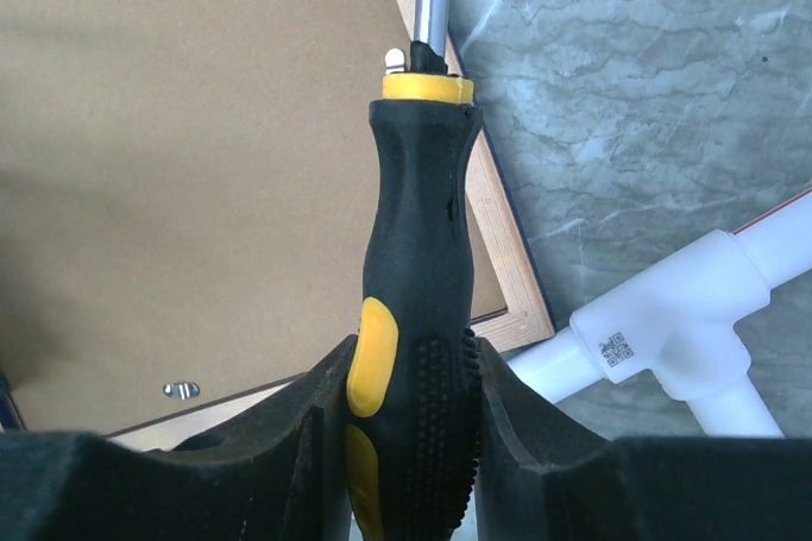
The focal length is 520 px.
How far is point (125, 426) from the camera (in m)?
0.29
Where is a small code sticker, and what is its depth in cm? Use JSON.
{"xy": [615, 347], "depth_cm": 19.5}
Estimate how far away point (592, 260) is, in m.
0.22
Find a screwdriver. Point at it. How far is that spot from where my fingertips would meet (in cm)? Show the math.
Where the fingertips would meet: pixel (417, 348), depth ≈ 14.9 cm
Screwdriver: pixel (411, 431), depth ≈ 10.3 cm
Forward = object depth − fingertip depth = 10.3 − 14.9 = -4.6 cm
Right of the fingertips ≈ 0.1 cm
Down from the fingertips ≈ 1.1 cm
Distance = √(forward² + right² + down²) = √((-4.6)² + 0.1² + 1.1²) = 4.7 cm
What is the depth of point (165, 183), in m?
0.26
